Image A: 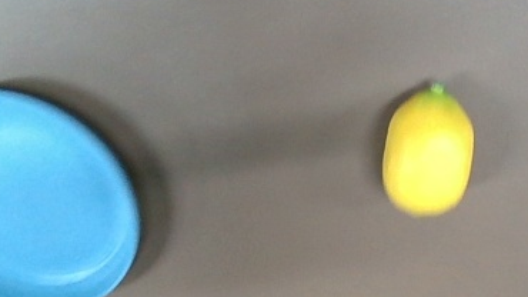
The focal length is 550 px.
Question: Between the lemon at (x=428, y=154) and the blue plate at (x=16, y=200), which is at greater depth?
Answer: blue plate

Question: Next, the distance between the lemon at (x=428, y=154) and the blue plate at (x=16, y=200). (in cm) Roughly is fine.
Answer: 34

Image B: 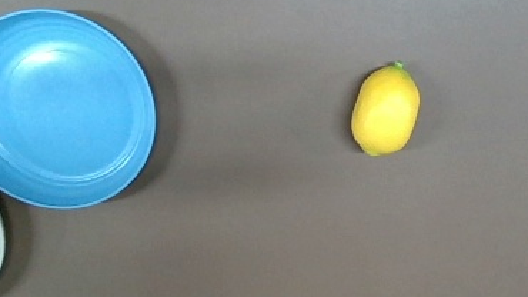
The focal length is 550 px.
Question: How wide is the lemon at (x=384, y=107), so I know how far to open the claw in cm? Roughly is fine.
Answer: 6

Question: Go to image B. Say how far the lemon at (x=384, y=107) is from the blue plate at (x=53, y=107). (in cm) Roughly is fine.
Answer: 33

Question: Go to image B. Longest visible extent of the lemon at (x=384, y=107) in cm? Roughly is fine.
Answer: 9

